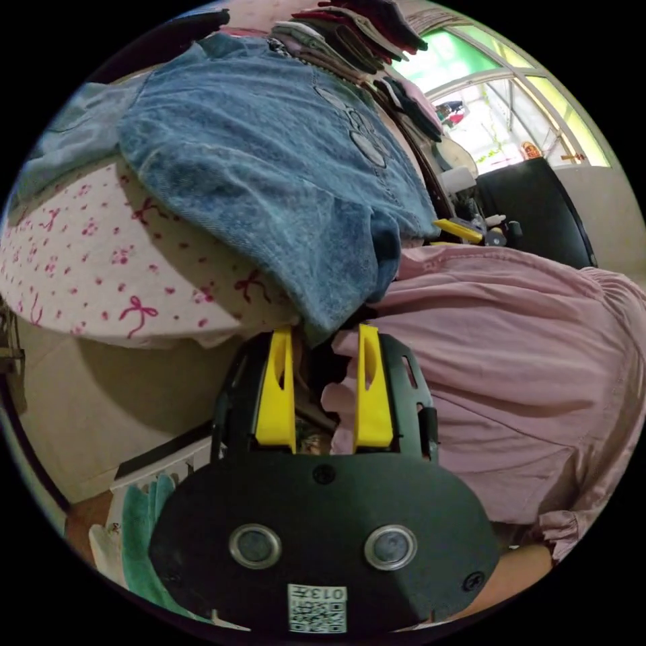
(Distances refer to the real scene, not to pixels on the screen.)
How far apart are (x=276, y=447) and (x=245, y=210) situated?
0.125m

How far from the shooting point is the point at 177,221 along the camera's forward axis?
114 millimetres

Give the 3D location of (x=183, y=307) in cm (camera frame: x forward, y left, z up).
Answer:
(11.8, 10.6, 1.6)

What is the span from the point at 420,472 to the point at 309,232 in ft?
0.541

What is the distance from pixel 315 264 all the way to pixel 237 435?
0.129 m

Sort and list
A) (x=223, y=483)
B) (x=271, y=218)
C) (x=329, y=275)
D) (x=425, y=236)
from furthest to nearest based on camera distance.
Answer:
1. (x=425, y=236)
2. (x=329, y=275)
3. (x=271, y=218)
4. (x=223, y=483)

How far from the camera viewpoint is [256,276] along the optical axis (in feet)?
0.507

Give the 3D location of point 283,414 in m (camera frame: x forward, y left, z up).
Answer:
(0.069, 0.016, -0.034)

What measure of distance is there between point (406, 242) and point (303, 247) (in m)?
0.257

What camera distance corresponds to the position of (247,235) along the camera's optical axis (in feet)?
0.328

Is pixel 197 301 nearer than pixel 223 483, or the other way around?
pixel 223 483

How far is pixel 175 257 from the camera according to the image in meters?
0.115

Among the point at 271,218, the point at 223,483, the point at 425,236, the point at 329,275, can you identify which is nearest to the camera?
the point at 223,483

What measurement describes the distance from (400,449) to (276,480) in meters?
0.044

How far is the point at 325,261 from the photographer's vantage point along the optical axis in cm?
15.5

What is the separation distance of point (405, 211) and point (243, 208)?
293 mm

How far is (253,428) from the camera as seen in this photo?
6.4 centimetres

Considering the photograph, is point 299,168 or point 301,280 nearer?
point 301,280

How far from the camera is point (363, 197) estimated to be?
237mm

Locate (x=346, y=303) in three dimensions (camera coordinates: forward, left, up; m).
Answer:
(0.159, -0.018, 0.021)

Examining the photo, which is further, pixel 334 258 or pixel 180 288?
pixel 334 258

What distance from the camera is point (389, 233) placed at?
0.579 feet

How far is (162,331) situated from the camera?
108 millimetres
